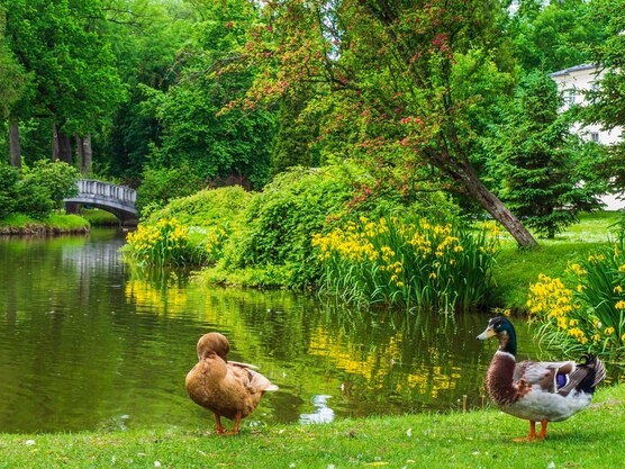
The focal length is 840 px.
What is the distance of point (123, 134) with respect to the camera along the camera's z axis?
211 feet

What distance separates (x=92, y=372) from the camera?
438 inches

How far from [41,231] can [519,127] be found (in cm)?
2839

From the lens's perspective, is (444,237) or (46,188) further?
(46,188)

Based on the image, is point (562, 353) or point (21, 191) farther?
point (21, 191)

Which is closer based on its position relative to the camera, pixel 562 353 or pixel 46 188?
pixel 562 353

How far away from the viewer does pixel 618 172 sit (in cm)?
1514

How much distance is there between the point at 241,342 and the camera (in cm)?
1370

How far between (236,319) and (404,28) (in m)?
6.90

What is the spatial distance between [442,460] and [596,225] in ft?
85.6

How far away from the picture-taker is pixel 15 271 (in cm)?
2309

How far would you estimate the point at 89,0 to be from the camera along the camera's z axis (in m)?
50.8

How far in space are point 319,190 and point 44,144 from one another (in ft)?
163

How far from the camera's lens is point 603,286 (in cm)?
1207

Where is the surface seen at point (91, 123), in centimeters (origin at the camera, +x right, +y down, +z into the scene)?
(-1332, -671, 5066)

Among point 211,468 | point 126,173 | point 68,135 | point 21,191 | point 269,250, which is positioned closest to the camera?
point 211,468

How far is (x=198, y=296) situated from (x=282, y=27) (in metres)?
6.37

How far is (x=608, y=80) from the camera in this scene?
1479cm

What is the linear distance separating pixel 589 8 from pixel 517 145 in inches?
278

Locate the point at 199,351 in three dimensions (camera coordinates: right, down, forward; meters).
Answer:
(-0.94, 0.97, 6.97)

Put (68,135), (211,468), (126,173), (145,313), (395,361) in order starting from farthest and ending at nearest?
(126,173) > (68,135) > (145,313) > (395,361) > (211,468)

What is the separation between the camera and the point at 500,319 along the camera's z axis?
683 centimetres

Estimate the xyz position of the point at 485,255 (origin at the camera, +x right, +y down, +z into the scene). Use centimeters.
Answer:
(343, 42, 1674)
